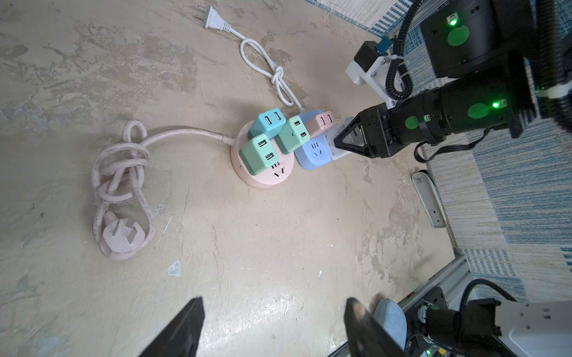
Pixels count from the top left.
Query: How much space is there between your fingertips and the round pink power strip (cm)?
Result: 22.0 cm
